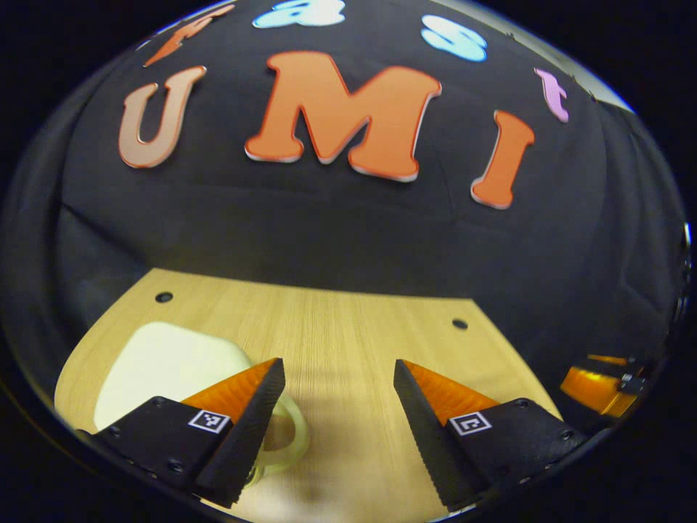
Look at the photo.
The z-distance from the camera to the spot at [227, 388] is 0.100 meters.
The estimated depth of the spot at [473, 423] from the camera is 0.064 meters.
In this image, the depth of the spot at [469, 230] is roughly 0.522 meters.
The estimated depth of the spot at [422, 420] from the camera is 0.090 meters.
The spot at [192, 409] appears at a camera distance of 0.067 meters.
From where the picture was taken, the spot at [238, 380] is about 0.110 meters away.
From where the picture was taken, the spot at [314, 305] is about 0.541 meters away.
